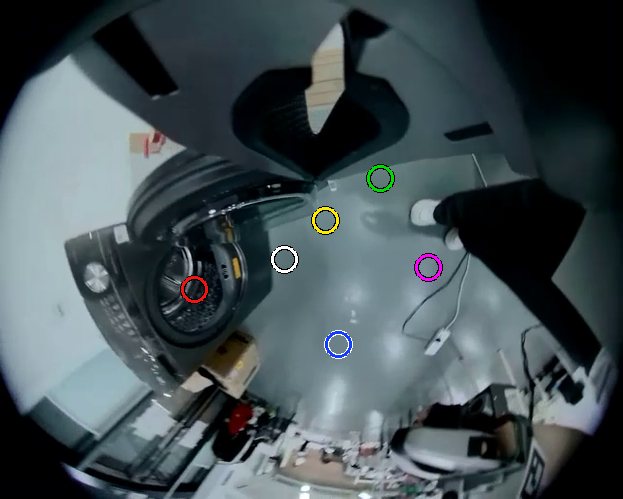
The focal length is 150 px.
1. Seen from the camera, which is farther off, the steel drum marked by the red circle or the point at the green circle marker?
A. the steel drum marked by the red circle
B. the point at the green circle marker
A.
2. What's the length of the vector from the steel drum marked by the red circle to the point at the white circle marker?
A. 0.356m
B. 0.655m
B.
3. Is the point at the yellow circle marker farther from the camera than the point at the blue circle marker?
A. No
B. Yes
A.
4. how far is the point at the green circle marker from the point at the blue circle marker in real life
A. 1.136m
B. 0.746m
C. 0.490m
A.
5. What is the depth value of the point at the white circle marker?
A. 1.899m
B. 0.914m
B.
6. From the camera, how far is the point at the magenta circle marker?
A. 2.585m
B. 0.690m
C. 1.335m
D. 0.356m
B.
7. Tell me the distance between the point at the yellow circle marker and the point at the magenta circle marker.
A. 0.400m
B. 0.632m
B.
